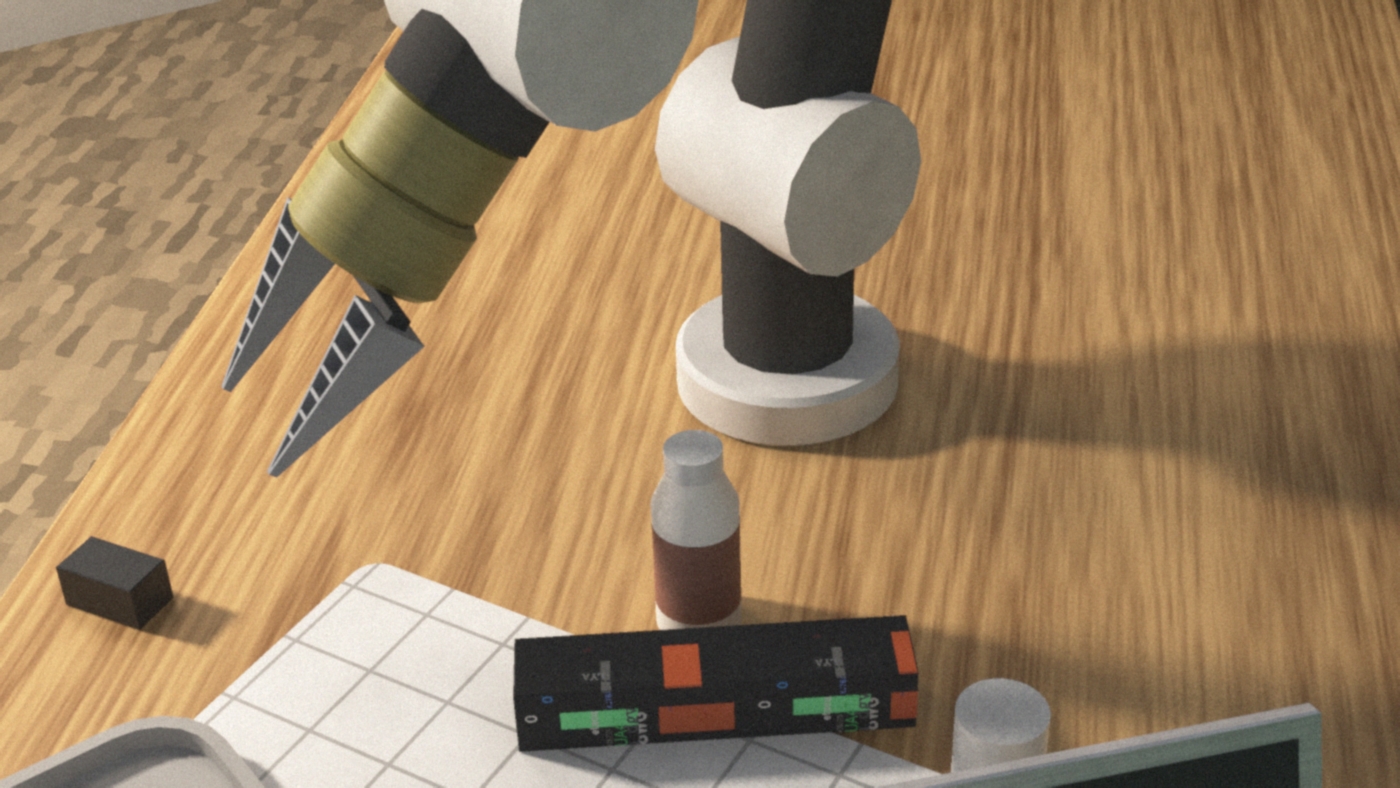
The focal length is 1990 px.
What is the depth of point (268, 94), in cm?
338.6
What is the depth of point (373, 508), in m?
1.143
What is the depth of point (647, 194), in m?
1.434
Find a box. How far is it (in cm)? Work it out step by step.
Location: (714, 683)
Opposite edges: (513, 695), (917, 670)
Size in pixels = sqrt((917 - 513)**2 + (695 - 670)**2) = 405 px
Physical size ~ 19.5 cm
Distance = focal length * physical size / size in pixels = 1990 * 19.5 / 405 = 95.8 cm
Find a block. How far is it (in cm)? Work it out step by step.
Location: (115, 582)
Opposite edges: (59, 564), (169, 600)
Size in pixels = sqrt((169 - 59)**2 + (600 - 564)**2) = 116 px
Physical size ~ 6.1 cm
Distance = focal length * physical size / size in pixels = 1990 * 6.1 / 116 = 104.6 cm
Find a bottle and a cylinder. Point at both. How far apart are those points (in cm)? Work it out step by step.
Bottle: at (696, 536), depth ~ 99.8 cm
Cylinder: at (999, 724), depth ~ 90.7 cm
Difference in the image plane ~ 15.9 cm
Depth difference = 99.8 - 90.7 = 9.1 cm
Distance = sqrt(difference in the image plane**2 + depth difference**2) = sqrt(15.9**2 + 9.1**2) = 18.3 cm
